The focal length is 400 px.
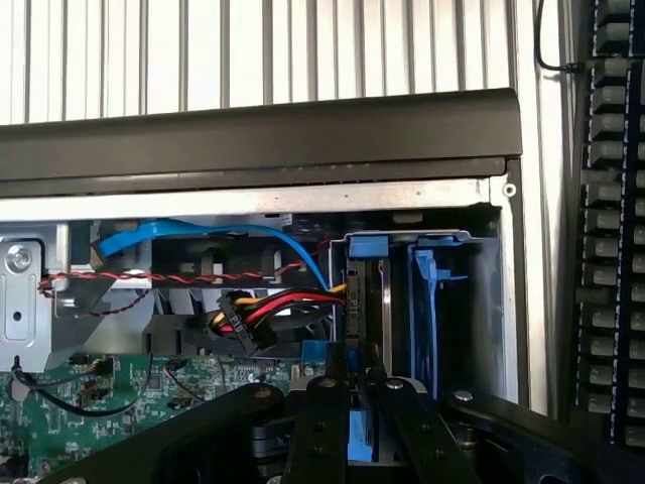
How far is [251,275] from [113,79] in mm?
277

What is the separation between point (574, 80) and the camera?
0.31 m

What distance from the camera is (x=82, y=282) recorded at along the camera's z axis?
19.3 cm

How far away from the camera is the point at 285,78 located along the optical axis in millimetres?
348

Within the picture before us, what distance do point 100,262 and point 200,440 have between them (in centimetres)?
15.5

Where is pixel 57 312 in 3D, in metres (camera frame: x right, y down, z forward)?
(-0.126, 0.031, 0.187)

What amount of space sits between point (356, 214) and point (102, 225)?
5.31 inches

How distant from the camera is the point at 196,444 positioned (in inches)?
3.28

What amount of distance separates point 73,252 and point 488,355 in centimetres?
20.6

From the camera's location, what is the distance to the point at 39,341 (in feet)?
0.83

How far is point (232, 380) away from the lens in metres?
0.32

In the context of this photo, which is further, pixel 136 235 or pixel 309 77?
pixel 309 77

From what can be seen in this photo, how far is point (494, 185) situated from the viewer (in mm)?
149

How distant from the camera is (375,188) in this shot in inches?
6.12

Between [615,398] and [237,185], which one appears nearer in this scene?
[237,185]

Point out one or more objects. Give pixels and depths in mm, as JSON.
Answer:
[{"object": "disk", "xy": [366, 304], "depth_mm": 176}]

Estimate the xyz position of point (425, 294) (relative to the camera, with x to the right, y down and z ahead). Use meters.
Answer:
(0.052, 0.024, 0.198)

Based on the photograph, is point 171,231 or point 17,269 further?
point 17,269
